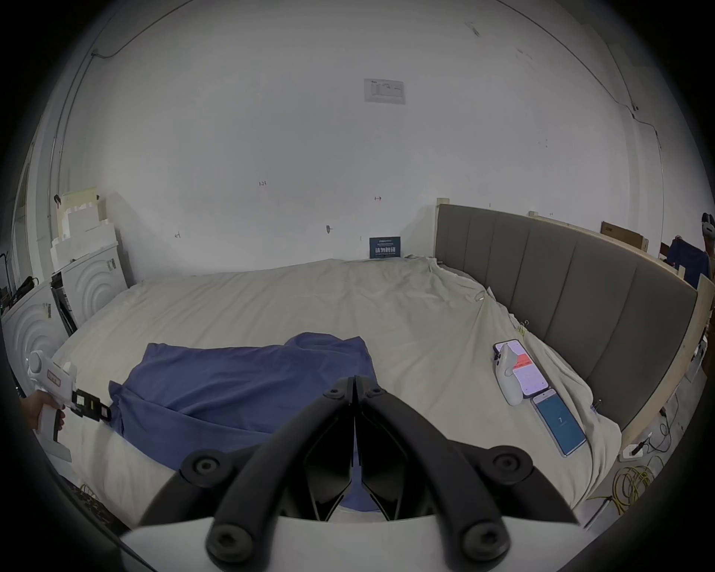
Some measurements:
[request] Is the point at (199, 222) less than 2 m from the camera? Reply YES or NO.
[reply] YES
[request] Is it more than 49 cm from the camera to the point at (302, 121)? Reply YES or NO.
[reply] YES
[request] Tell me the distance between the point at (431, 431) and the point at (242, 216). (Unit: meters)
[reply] 1.248
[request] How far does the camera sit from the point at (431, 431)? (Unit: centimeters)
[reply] 5.7
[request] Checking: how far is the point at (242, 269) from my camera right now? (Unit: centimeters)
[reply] 113.4
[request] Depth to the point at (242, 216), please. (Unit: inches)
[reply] 40.2
